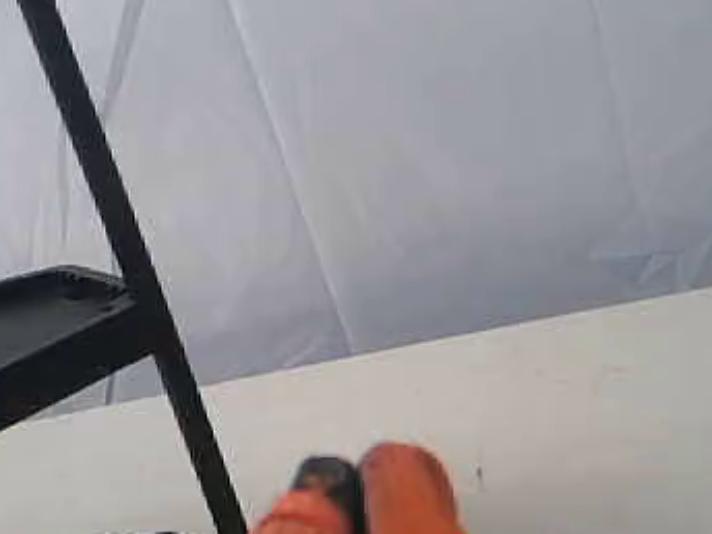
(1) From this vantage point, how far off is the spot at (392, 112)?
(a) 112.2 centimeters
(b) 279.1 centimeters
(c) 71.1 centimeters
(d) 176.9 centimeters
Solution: (c)
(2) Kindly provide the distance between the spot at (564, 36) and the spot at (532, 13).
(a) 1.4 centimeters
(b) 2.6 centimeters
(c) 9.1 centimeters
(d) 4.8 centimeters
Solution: (b)
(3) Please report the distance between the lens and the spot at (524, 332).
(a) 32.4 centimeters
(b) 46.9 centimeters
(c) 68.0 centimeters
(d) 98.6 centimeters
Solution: (c)
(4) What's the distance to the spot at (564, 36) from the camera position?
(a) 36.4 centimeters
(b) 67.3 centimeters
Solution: (b)
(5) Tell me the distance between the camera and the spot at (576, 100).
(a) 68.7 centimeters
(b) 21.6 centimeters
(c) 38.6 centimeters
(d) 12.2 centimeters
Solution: (a)
